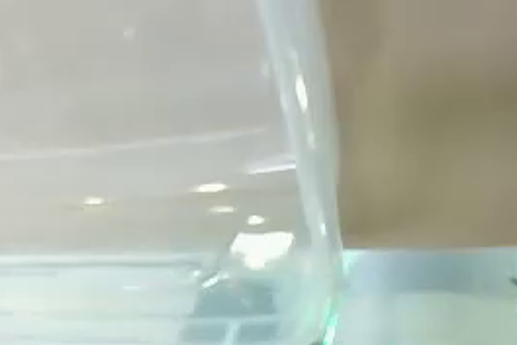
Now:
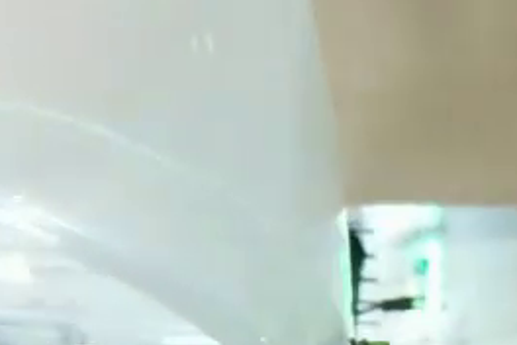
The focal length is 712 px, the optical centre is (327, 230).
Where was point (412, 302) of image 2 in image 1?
out of view
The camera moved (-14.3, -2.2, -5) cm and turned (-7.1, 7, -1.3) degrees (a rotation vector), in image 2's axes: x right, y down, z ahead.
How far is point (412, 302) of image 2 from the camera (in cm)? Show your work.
In image 1: out of view, so can't triangulate
Estimated depth ≈ 59.6 cm
